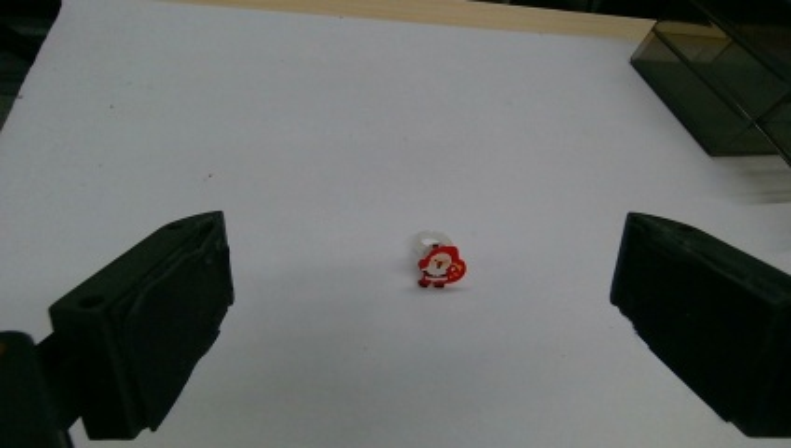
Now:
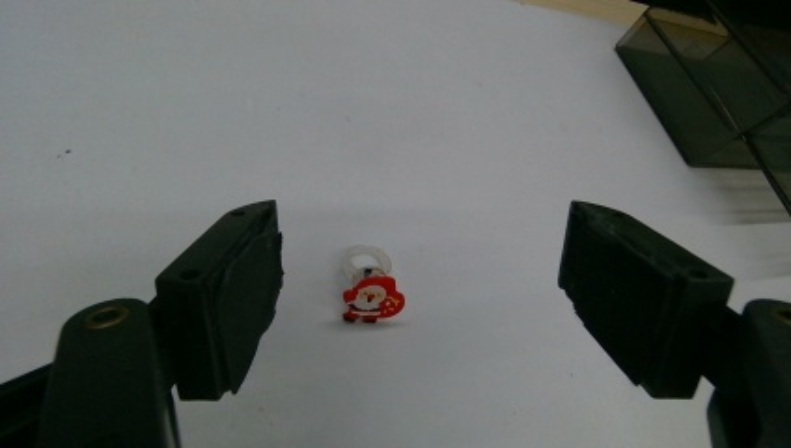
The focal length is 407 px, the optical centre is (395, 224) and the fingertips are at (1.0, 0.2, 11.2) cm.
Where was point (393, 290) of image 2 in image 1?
[456, 257]
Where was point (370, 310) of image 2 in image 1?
[439, 276]
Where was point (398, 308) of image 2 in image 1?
[461, 274]
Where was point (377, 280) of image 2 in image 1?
[444, 249]
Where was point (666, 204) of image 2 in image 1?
[689, 190]
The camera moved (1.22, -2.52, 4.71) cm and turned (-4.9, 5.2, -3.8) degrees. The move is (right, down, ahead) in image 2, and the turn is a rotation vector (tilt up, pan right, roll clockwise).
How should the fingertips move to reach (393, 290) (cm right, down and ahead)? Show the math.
Match in image 1: (456, 257)
Lens distortion: small
With the camera's turn undone = (456, 257) rotated by (4.9, -5.2, 3.8) degrees = (417, 225)
Shift in y = 225 - 290 = -65 px
Pixels from centre = 225 - 224 = 1 px
Depth = (focal length × move down - pixels from centre × move ahead) / shift = (407 × (-2.52) - 1 × 4.71) / (-65) = (-1025.64 - 4.71) / (-65) = -1030.35 / (-65) = 15.9 cm
Right of the camera = (x - centre x) × depth / focal length = (393 - 395) × 15.9 / 407 = -0.1 cm
Down from the camera = (y - centre y) × depth / focal length = (290 - 224) × 15.9 / 407 = 2.6 cm
From the fingertips = (right, down, depth) - fingertips = (-0.1, 2.6, 15.9) - (1.0, 0.2, 11.2) = (-1.1, 2.4, 4.7) cm
Between the fingers? no
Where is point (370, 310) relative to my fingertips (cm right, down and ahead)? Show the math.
Match in image 1: (439, 276)
Lens distortion: small
With the camera's turn undone = (439, 276) rotated by (4.9, -5.2, 3.8) degrees = (399, 242)
Shift in y = 242 - 310 = -68 px
Pixels from centre = 242 - 224 = 18 px
Depth = (focal length × move down - pixels from centre × move ahead) / shift = (407 × (-2.52) - 18 × 4.71) / (-68) = (-1025.64 - 84.78) / (-68) = -1110.42 / (-68) = 16.3 cm
Right of the camera = (x - centre x) × depth / focal length = (370 - 395) × 16.3 / 407 = -1.0 cm
Down from the camera = (y - centre y) × depth / focal length = (310 - 224) × 16.3 / 407 = 3.4 cm
From the fingertips = (right, down, depth) - fingertips = (-1.0, 3.4, 16.3) - (1.0, 0.2, 11.2) = (-2.0, 3.2, 5.1) cm
Between the fingers? no
